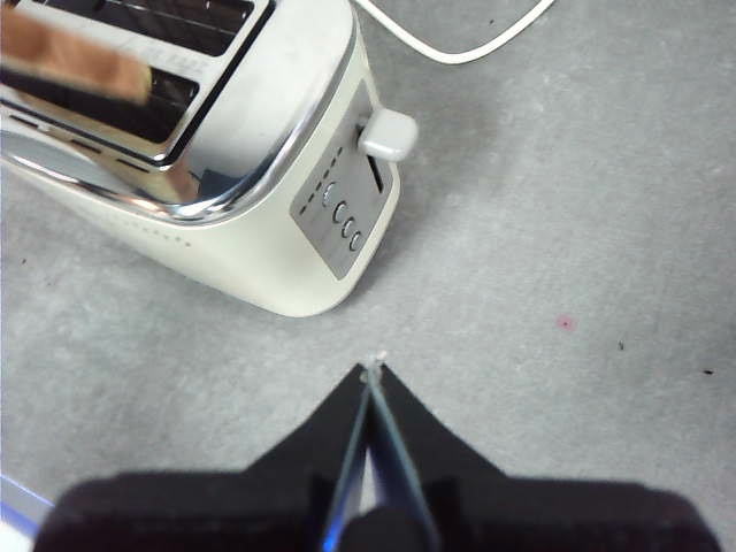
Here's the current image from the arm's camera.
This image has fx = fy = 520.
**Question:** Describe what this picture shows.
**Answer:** A cream and silver toaster with a piece of bread at one slot sits on a grey surface, with a black gripper in the foreground.

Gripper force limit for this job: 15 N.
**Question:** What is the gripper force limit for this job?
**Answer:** 15 N

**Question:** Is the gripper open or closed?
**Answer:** The gripper is closed.

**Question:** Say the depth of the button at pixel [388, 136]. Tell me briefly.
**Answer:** The button at pixel [388, 136] sits 27.9 cm from the camera.

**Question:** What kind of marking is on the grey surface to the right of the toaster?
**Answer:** A small pink spot

